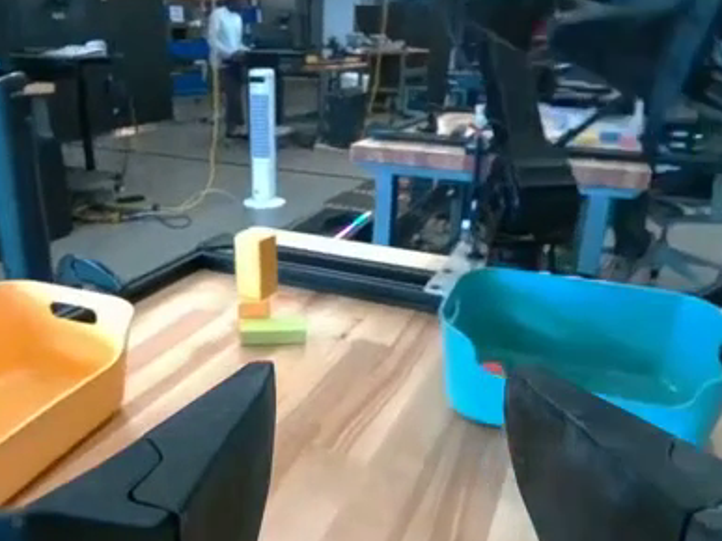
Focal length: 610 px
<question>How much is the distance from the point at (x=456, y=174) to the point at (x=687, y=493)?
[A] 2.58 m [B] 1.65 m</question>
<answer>[B]</answer>
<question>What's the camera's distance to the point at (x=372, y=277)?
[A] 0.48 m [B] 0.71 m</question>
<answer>[B]</answer>
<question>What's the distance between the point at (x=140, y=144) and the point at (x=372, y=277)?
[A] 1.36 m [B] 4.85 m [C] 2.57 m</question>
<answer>[B]</answer>
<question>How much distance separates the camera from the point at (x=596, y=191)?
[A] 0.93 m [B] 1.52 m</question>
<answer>[B]</answer>
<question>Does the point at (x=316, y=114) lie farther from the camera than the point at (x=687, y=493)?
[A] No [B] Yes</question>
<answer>[B]</answer>
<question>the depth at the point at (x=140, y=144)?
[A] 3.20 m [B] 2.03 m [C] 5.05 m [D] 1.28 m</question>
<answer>[C]</answer>
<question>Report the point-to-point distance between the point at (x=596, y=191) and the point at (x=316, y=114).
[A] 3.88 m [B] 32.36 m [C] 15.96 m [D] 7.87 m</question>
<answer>[A]</answer>
